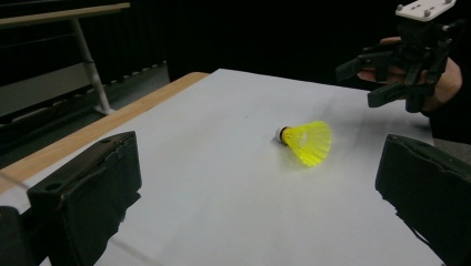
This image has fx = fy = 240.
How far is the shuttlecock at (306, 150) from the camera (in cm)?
33.3
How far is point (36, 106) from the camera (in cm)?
160.9
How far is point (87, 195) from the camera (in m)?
0.061
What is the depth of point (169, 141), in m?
0.399
